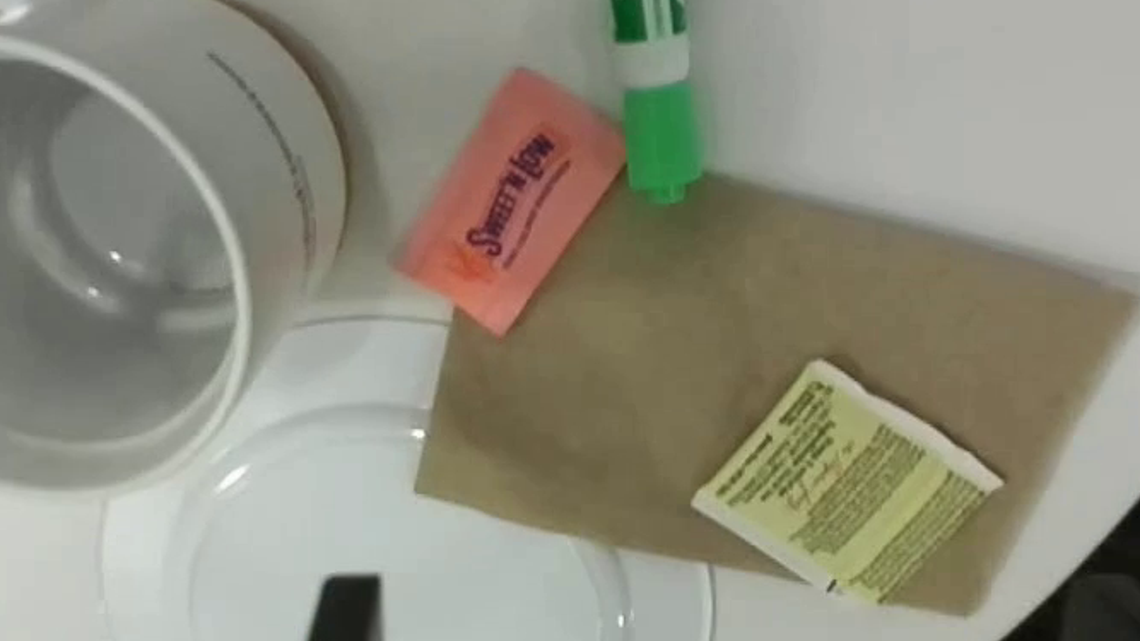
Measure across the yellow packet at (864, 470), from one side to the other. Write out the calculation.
Physical size ~ 5.5 cm
Edges: (783, 564), (912, 416)
Size in pixels = sqrt((912 - 783)**2 + (564 - 416)**2) = 196 px
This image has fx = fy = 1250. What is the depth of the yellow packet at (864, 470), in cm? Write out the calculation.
Depth = focal length * physical size / size in pixels = 1250 * 5.5 / 196 = 35.1 cm
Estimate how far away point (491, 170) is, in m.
0.32
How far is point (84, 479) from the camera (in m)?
0.25
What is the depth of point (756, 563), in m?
0.36
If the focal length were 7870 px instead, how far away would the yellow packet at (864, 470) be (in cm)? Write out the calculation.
Depth = focal length * physical size / size in pixels = 7870 * 5.5 / 196 = 220.8 cm
